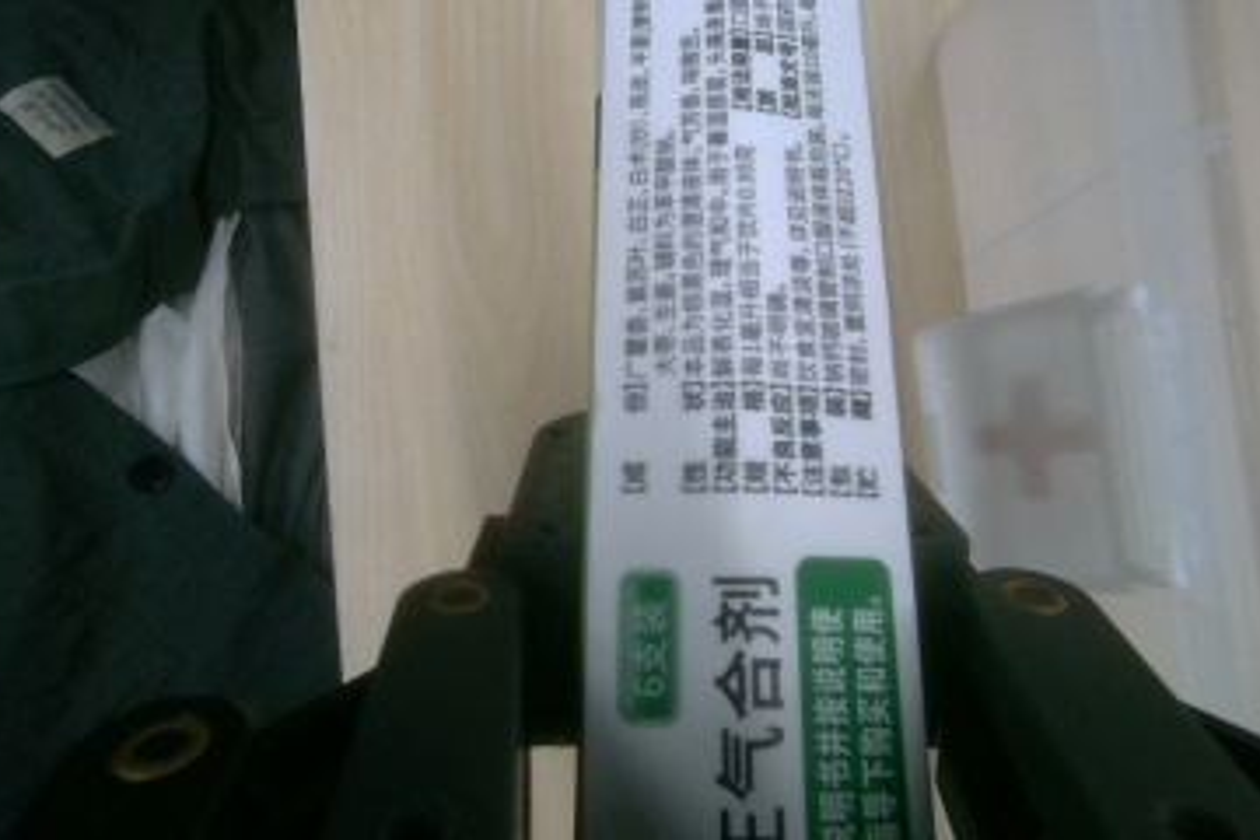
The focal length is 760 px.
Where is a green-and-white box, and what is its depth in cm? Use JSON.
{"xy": [750, 628], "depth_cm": 7.0}
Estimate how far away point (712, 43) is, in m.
0.088
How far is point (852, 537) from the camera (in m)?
0.073
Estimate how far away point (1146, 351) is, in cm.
15.5
